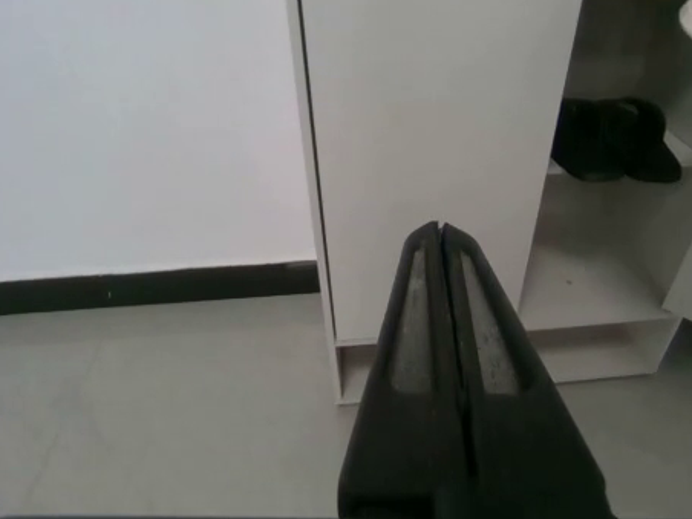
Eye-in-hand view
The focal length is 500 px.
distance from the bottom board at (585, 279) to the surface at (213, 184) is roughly 631 millimeters
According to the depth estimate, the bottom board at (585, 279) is 771 millimeters from the camera.
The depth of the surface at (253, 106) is 781 millimeters.
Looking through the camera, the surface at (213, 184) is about 859 millimeters away.
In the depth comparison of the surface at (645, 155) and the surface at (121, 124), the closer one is the surface at (645, 155).
